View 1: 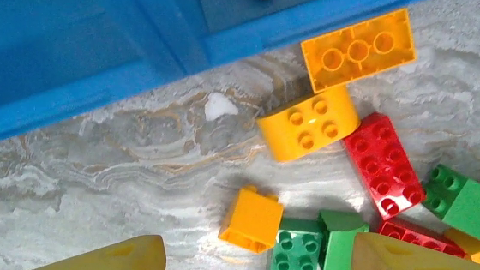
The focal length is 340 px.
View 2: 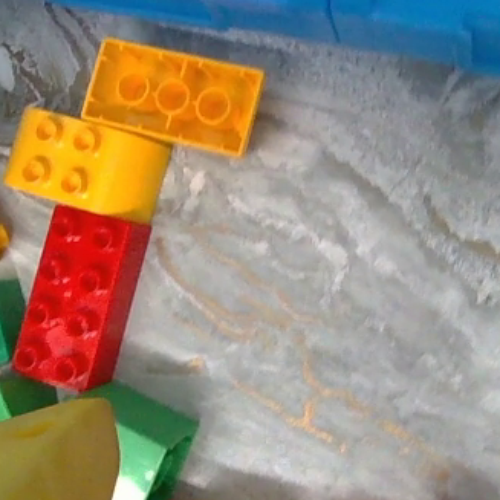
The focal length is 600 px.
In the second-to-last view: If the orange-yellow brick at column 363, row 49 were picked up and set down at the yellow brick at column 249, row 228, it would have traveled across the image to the left.
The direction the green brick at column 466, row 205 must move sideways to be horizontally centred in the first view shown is left.
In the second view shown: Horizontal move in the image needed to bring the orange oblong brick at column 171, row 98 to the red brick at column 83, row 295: left.
